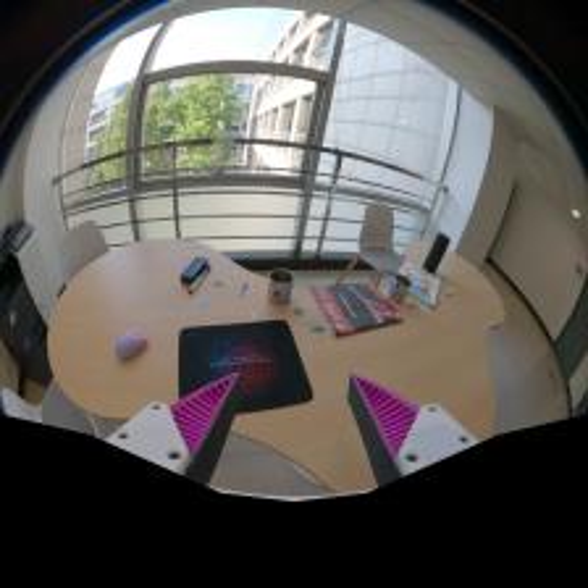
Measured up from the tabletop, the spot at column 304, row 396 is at 0.0 centimeters.
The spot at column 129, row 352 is 2.0 centimeters above the tabletop.
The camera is 46.8 centimeters above the tabletop.
